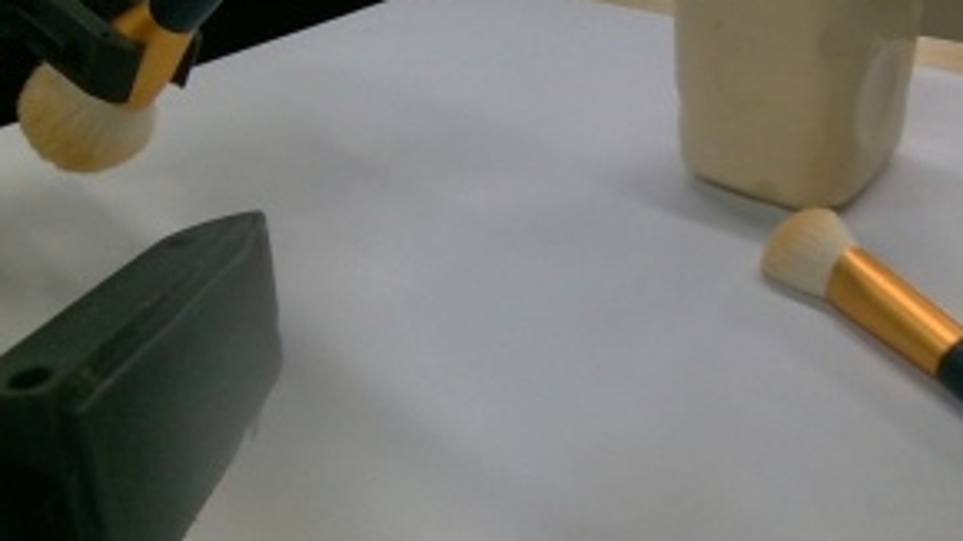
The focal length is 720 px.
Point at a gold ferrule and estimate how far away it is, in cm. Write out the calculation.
Position in the image: (875, 297)
Opposite edges: (834, 265), (943, 352)
Size in pixels = √((943 − 834)² + (352 − 265)²) = 139 px
True size ≈ 4.3 cm
Depth = focal length × true size / size in pixels = 720 × 4.3 / 139 = 22.3 cm
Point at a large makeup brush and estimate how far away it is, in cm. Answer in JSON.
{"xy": [84, 131], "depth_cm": 26.3}
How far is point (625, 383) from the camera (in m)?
0.234
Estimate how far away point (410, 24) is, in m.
0.591
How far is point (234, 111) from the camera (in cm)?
47.5
